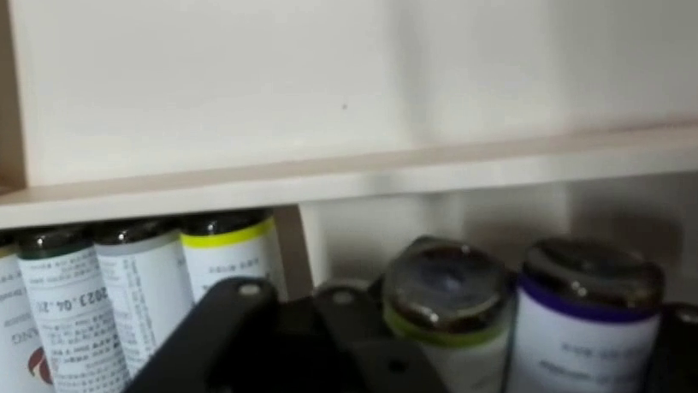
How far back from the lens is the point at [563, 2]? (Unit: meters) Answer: 0.15 meters from the camera.
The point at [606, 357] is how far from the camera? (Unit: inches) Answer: Approximately 4 inches.
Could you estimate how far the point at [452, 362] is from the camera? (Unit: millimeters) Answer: 112 millimeters or so.
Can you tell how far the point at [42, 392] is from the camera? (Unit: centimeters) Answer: Its depth is about 18 centimeters.
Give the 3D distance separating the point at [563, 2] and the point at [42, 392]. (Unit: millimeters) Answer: Around 179 millimeters.
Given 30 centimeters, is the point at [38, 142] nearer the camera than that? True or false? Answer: True
